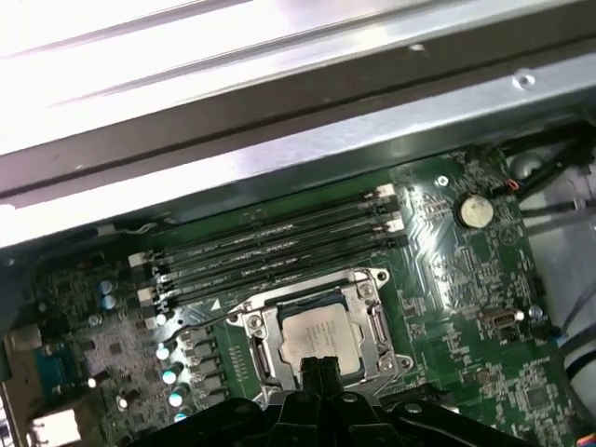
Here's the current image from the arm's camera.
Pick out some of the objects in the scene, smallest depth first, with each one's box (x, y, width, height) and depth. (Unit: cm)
- cylindrical capacitor: [88, 370, 22, 18], 21.6 cm
- cylindrical capacitor: [162, 362, 21, 23], 21.8 cm
- cylindrical capacitor: [102, 294, 15, 16], 21.8 cm
- cylindrical capacitor: [99, 280, 15, 15], 21.8 cm
- cylindrical capacitor: [156, 340, 21, 21], 21.8 cm
- cylindrical capacitor: [169, 384, 21, 24], 21.9 cm
- silver CPU processor: [226, 268, 187, 136], 22.1 cm
- black cable: [552, 351, 44, 76], 22.3 cm
- cylindrical capacitor: [118, 389, 23, 21], 22.3 cm
- cylindrical capacitor: [79, 340, 17, 12], 22.5 cm
- cylindrical capacitor: [174, 406, 21, 17], 22.5 cm
- green motherboard: [32, 152, 542, 294], 23.1 cm
- black cable: [516, 129, 80, 72], 23.8 cm
- black cable: [500, 121, 93, 36], 24.8 cm

